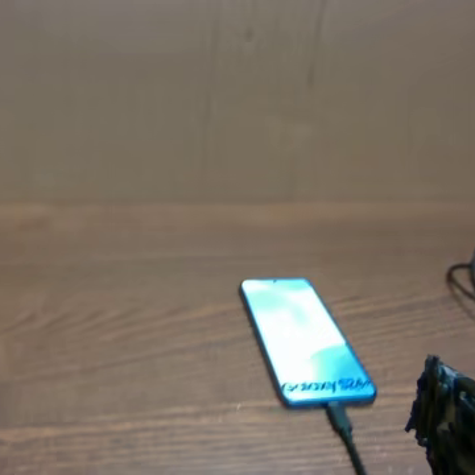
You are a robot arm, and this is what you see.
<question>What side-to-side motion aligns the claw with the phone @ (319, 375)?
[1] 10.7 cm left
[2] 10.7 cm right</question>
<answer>2</answer>
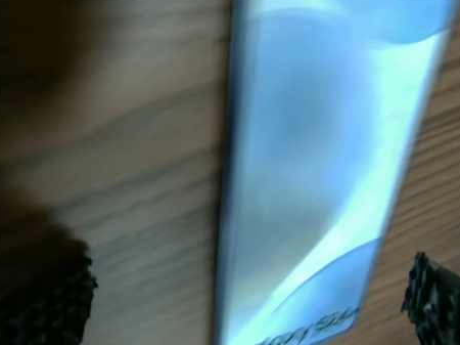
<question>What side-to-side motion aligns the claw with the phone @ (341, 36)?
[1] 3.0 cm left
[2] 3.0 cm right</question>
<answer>2</answer>
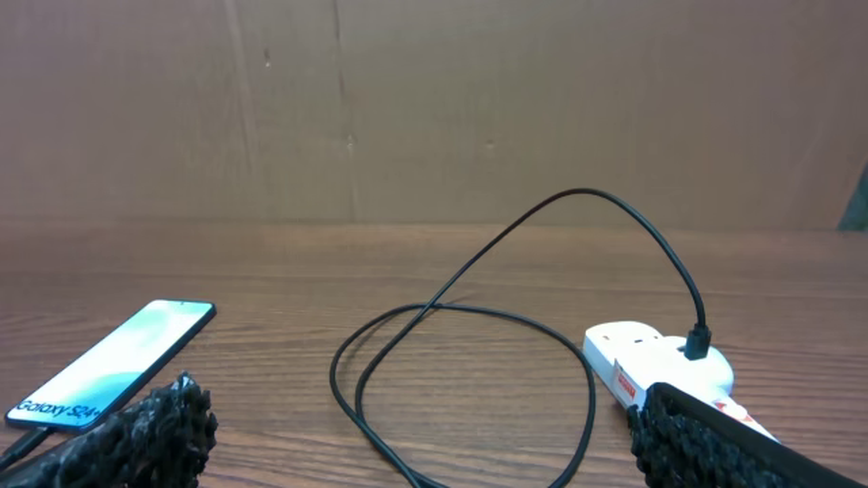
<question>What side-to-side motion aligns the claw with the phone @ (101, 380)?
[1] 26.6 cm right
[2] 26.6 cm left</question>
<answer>2</answer>
